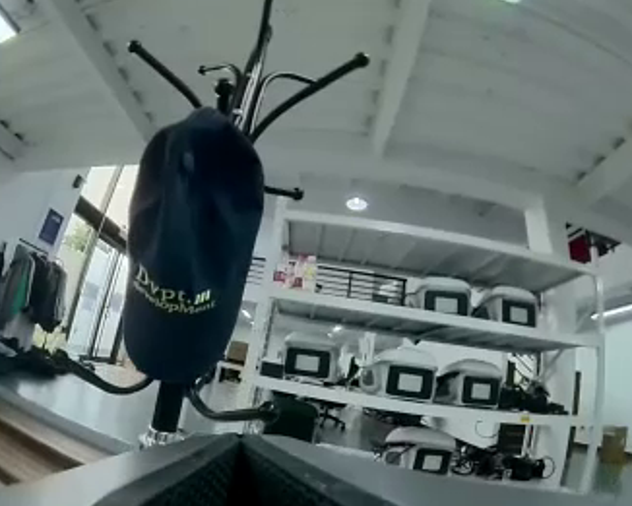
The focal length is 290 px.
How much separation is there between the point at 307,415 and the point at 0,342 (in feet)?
11.22

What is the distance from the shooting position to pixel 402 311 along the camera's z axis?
1353 mm

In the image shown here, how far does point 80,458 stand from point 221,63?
2775 millimetres

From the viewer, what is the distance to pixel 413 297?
1.59m

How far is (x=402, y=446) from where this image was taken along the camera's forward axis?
1.31m

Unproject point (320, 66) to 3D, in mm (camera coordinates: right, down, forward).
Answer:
(81, -1188, 1792)

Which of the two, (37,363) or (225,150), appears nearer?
(225,150)

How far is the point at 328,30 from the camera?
1.55 metres

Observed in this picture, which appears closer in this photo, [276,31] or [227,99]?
[227,99]

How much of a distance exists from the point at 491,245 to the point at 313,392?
1159mm

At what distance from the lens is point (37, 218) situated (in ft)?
8.77

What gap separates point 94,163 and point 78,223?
2052 millimetres

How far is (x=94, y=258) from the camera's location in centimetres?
405.1

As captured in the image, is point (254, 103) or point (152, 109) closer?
point (254, 103)

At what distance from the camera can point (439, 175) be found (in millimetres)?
2273

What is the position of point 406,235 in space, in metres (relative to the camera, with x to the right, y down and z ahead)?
(0.459, -0.092, 1.543)

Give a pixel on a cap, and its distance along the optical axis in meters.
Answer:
(190, 251), 0.222 meters

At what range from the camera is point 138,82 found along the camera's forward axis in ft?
6.01
